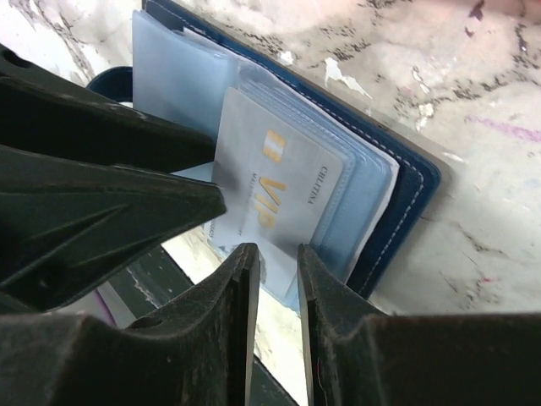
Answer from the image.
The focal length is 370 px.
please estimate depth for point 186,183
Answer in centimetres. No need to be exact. 14 centimetres.
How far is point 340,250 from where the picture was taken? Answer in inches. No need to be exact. Somewhere near 5 inches.
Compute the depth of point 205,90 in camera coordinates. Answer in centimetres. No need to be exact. It's roughly 15 centimetres from the lens.
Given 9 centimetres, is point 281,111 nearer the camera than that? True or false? false
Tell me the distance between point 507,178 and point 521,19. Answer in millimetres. Estimated: 39 millimetres.
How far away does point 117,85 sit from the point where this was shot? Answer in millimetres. I'd estimate 201 millimetres.
